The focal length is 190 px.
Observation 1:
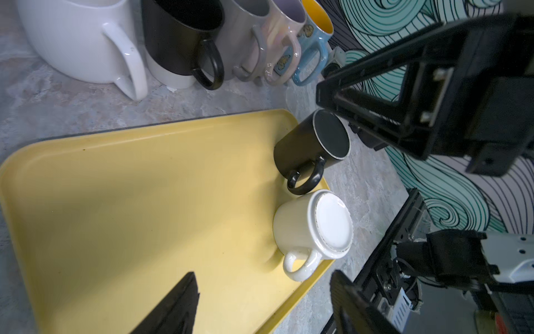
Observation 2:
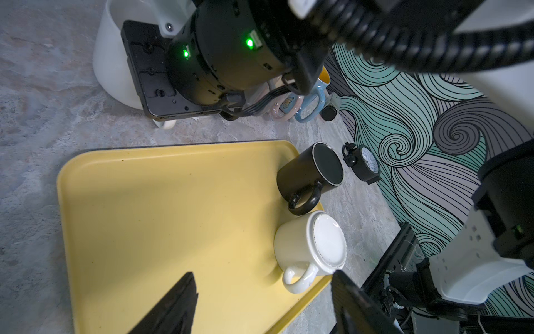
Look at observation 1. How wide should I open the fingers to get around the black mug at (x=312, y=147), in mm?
75
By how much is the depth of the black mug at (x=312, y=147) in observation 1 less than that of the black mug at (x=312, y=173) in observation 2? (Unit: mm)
41
